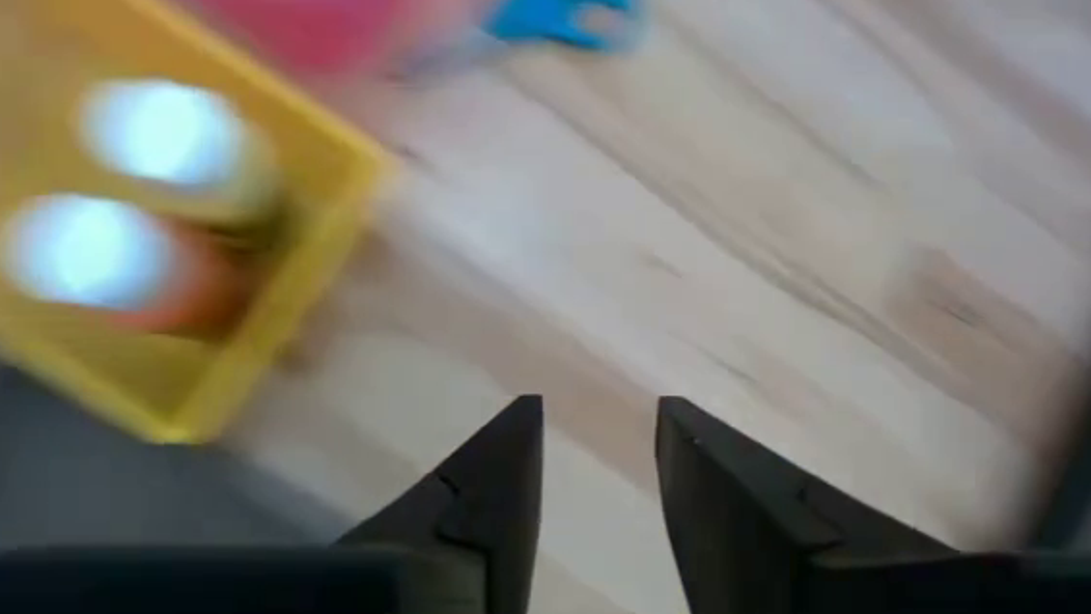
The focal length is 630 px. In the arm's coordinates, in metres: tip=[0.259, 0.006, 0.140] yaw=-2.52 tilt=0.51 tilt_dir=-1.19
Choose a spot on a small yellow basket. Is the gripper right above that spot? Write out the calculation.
Small yellow basket: at (43, 27)
Spot straight below the gripper: (519, 407)
Offset right in the picture ≈ -0.181 m
Offset up in the picture ≈ 0.139 m
Picture right, in the arm's axes = (cos(yaw), sin(yaw)) = (cos(-2.52), sin(-2.52)) = (-0.813, -0.582)
Picture up, in the arm's axes = (-sin(yaw), cos(yaw)) = (0.582, -0.813)
Move = offset right · picture right + offset up · picture up = -0.181 · (-0.813, -0.582) + 0.139 · (0.582, -0.813) = (0.228, -0.008) m
New position = tip + move = (0.259, 0.006) + (0.228, -0.008) = (0.487, -0.002) m
Length of the move = √(0.228² + (-0.008)²) = 0.228 m
Lined up (within 0.02 m)? 0.228 ≥ 0.02, so no
